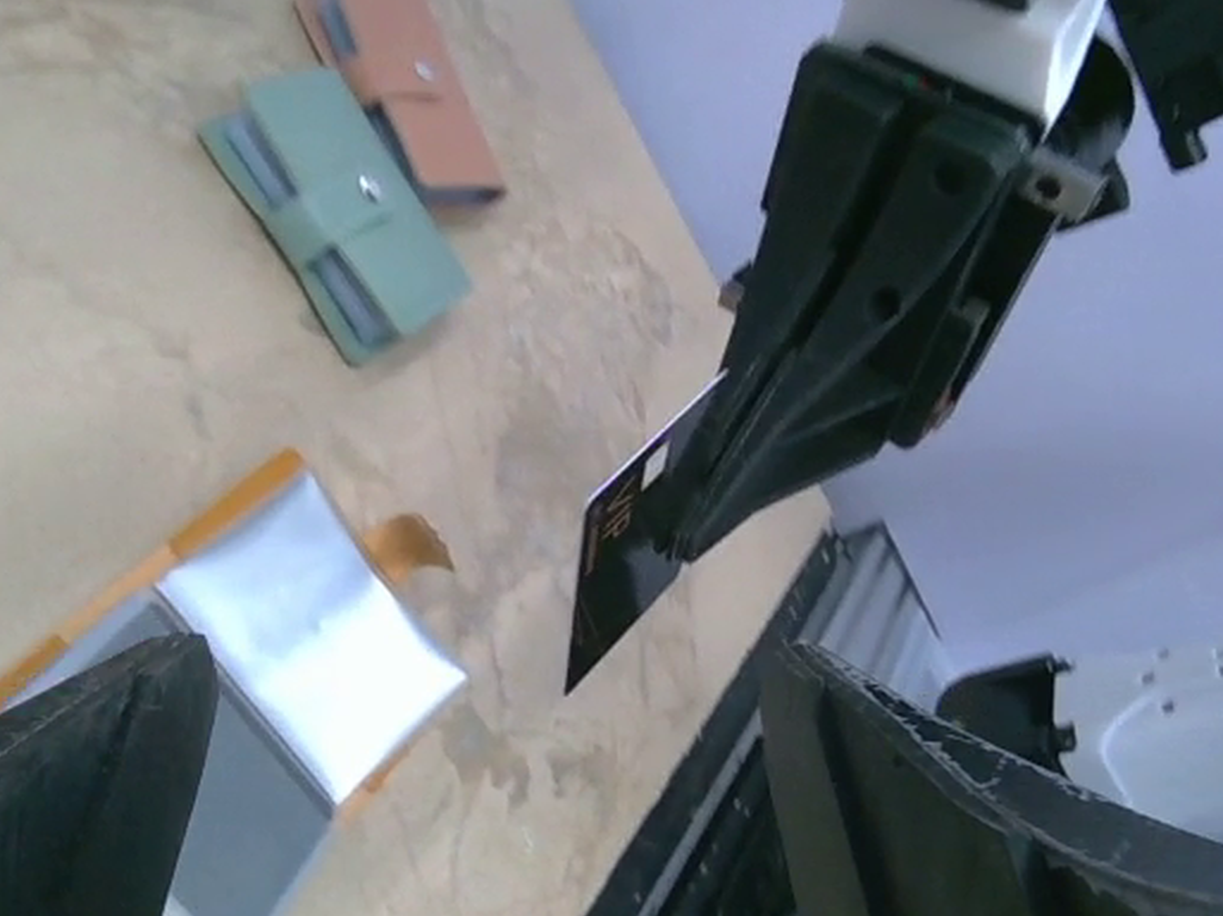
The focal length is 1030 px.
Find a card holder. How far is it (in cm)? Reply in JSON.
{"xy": [308, 165], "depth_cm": 37.7}
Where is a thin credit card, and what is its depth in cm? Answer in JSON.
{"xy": [630, 571], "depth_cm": 27.1}
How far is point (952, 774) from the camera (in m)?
0.092
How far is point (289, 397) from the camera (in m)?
0.371
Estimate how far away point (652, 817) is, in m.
0.451
